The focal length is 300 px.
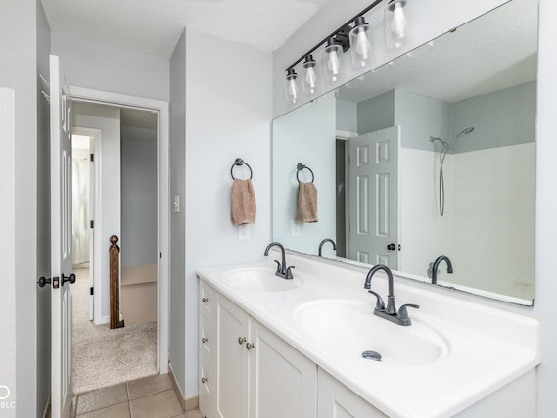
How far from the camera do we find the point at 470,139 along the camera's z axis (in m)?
1.09

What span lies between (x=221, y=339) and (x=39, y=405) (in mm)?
1032

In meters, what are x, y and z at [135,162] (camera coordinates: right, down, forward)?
(-2.20, -0.71, 4.62)

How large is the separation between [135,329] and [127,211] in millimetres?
2017

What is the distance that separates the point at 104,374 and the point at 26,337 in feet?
3.50

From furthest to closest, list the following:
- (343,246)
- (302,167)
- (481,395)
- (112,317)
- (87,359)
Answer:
(112,317) → (87,359) → (302,167) → (343,246) → (481,395)

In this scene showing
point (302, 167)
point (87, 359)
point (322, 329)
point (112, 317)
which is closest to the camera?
point (322, 329)

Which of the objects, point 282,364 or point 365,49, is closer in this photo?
point 282,364

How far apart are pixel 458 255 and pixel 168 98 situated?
2.21 meters

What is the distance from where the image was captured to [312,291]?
59.9 inches

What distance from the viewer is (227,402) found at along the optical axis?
1487mm

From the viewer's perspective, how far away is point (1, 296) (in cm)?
137

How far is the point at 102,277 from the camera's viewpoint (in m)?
3.16

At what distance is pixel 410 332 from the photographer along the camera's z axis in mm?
1047

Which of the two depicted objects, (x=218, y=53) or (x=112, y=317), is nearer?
(x=218, y=53)

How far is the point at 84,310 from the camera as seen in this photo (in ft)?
11.9

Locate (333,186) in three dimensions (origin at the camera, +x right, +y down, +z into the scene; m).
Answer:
(0.32, -0.13, 1.77)

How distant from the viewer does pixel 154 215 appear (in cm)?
468

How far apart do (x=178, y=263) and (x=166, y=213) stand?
0.45 m

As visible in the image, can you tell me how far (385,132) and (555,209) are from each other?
0.72m

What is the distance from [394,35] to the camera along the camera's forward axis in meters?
1.28

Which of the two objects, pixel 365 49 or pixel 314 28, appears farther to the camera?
pixel 314 28

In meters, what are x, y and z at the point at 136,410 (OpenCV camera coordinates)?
(-0.91, 1.29, 1.92)
